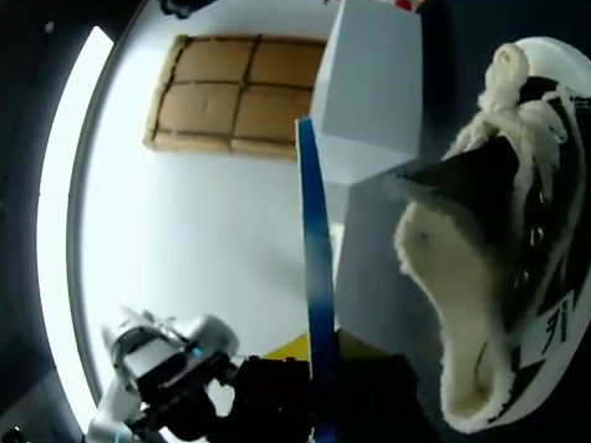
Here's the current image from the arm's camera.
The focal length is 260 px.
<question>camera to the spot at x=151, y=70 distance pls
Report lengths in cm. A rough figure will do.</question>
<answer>149 centimetres.</answer>
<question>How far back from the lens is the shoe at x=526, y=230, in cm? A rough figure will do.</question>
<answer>7 centimetres.</answer>
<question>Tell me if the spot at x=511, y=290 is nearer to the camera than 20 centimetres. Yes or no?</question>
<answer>Yes.</answer>
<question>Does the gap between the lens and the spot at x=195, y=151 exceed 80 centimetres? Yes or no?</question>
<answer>Yes.</answer>
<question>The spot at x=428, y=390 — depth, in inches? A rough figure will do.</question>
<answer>8 inches.</answer>
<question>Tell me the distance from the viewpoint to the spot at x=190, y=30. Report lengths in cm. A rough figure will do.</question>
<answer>144 centimetres.</answer>
